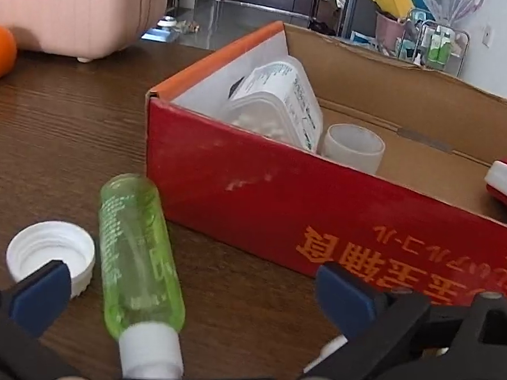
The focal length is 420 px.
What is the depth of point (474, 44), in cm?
146.9
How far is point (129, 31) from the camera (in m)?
0.402
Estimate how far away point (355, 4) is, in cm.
256.0
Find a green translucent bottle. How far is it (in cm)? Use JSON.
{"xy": [142, 292], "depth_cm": 15.4}
